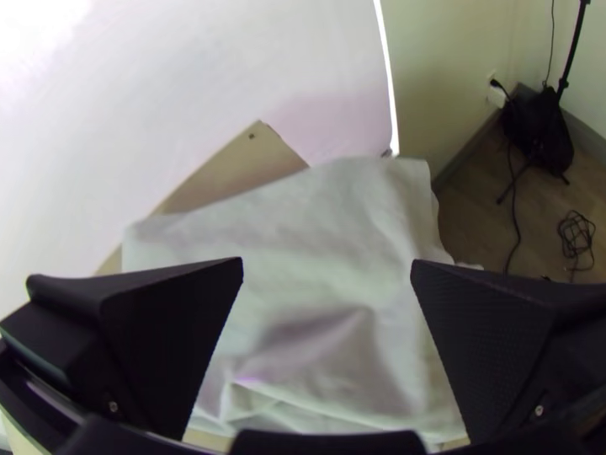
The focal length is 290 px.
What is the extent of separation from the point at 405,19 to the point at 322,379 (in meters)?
0.551

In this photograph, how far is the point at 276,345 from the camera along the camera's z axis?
177 mm

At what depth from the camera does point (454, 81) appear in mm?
633

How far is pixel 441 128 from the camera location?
76.2 centimetres

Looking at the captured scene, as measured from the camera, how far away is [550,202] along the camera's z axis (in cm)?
89.1

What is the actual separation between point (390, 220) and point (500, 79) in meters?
1.081

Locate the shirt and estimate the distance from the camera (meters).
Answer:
(321, 244), 0.199 meters

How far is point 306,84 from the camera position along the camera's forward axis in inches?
15.07

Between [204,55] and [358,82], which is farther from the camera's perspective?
[358,82]

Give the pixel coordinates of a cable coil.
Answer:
(575, 236)

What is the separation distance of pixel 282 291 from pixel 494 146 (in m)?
1.294

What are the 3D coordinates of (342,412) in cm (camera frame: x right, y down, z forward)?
(1.9, 10.3, 13.5)

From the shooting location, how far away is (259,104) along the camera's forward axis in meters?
0.362

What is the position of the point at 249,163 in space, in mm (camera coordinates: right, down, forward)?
(-59, -69, 306)

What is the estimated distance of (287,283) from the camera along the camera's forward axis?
7.59 inches

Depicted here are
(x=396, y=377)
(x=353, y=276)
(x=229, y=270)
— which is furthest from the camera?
(x=353, y=276)

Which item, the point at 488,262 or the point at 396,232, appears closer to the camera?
the point at 396,232

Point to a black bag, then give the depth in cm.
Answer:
(538, 126), 84.3 cm

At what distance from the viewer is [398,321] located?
15.9 cm

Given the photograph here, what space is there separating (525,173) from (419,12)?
0.960 metres
